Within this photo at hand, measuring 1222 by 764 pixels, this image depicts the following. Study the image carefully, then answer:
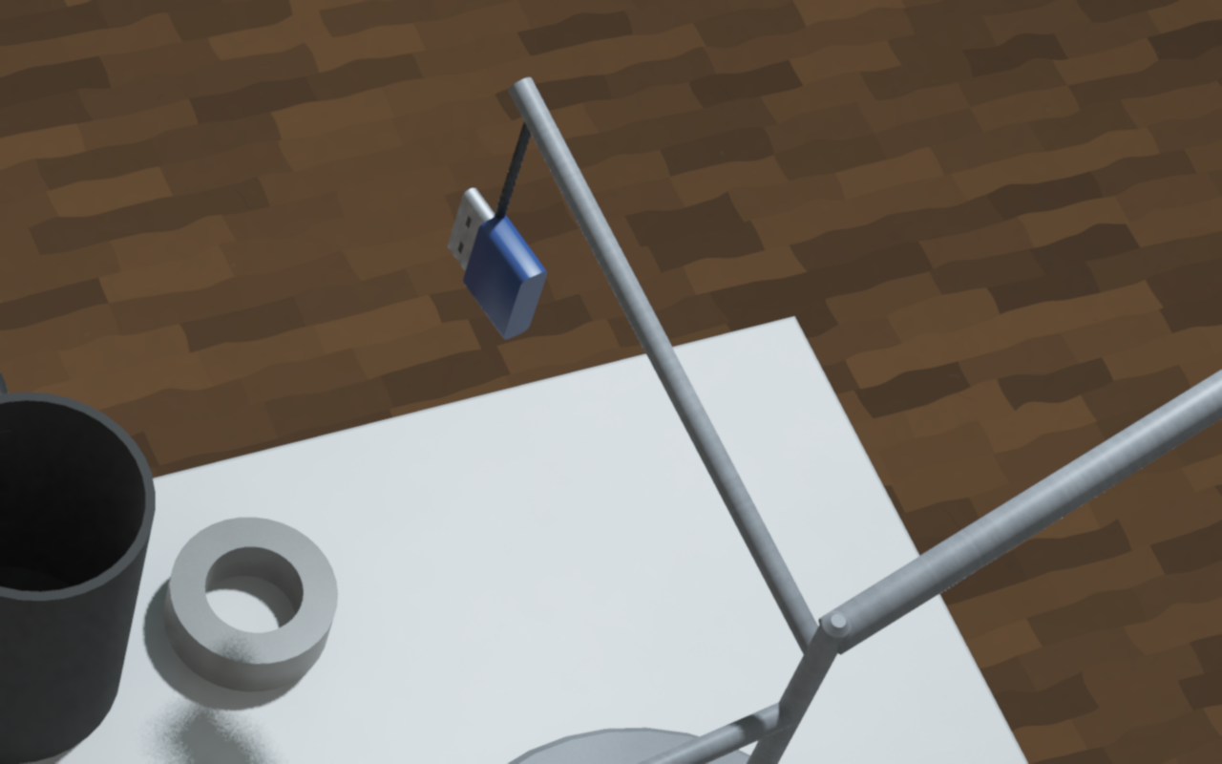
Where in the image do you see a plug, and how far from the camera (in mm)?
[496, 265], 1018 mm

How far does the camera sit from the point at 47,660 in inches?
41.72

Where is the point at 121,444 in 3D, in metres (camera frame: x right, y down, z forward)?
(-0.147, 0.019, 1.065)

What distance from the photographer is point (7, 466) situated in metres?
1.09

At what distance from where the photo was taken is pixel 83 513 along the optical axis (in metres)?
1.11

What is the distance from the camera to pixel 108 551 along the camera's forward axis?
1.11 meters

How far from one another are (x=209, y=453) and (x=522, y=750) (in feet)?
3.53

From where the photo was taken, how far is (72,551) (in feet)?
3.71

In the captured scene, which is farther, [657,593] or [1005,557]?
[1005,557]

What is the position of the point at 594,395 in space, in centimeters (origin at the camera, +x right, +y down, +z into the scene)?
(-0.6, 0.5, 123.7)

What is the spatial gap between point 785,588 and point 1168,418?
114mm

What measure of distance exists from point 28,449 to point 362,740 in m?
0.15

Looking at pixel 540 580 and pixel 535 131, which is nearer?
pixel 535 131

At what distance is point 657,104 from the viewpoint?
2.44 metres

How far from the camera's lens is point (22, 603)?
102.9 cm

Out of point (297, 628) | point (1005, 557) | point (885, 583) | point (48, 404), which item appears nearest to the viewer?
point (885, 583)

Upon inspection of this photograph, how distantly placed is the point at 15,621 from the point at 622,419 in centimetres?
27.2

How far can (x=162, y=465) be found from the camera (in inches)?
86.34
